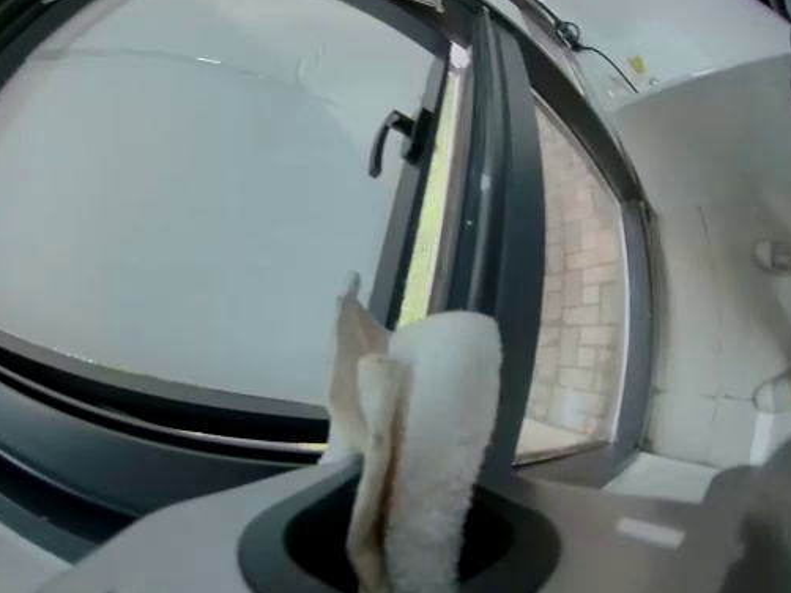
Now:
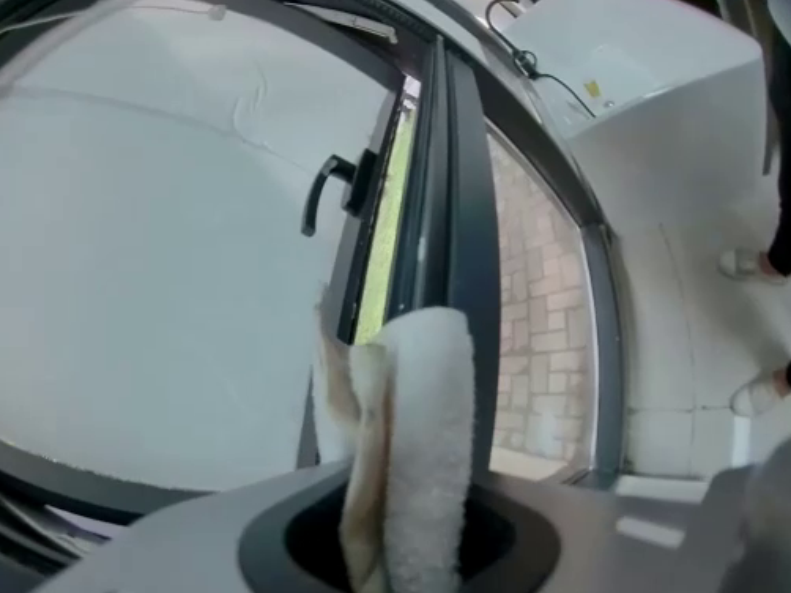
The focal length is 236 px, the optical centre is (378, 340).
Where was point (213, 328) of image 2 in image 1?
[286, 246]
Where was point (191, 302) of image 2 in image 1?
[268, 221]
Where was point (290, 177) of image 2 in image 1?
[354, 127]
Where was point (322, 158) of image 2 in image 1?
[385, 112]
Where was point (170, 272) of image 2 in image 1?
[251, 194]
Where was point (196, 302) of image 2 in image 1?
[272, 221]
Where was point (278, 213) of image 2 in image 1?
[344, 156]
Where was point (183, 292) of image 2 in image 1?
[262, 212]
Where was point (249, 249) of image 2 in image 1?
[320, 183]
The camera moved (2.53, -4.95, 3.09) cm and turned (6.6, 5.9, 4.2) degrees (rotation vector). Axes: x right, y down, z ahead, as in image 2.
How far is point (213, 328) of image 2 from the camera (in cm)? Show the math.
Same point in image 1: (286, 246)
Lens distortion: too large to triangulate
Depth by eye ≈ 17.9 cm
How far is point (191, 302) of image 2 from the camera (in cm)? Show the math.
Same point in image 1: (268, 221)
Lens distortion: too large to triangulate
Depth by eye ≈ 16.8 cm
